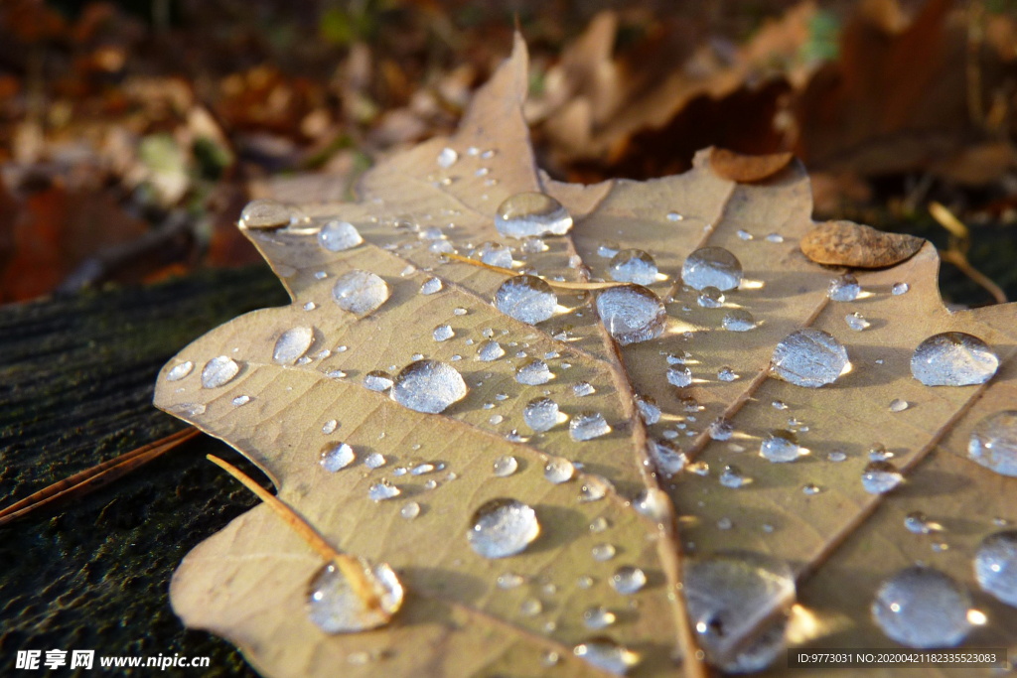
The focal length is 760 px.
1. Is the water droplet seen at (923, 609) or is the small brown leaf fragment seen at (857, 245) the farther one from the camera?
the small brown leaf fragment
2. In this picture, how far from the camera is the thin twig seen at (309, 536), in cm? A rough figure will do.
approx. 6 cm
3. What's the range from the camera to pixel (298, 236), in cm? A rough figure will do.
approx. 9 cm
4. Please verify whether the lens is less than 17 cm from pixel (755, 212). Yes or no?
yes
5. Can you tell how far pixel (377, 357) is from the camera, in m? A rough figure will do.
approx. 0.08 m
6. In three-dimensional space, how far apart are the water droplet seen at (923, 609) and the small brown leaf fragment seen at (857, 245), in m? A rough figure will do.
approx. 0.04 m
